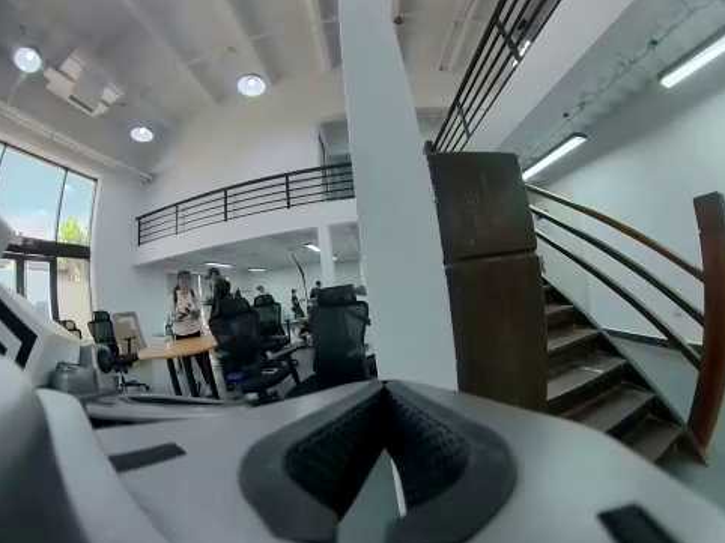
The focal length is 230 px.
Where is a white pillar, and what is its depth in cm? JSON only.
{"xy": [402, 259], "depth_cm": 26.3}
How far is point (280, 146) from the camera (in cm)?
434.0
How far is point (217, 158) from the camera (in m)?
4.23
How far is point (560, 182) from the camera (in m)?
2.70
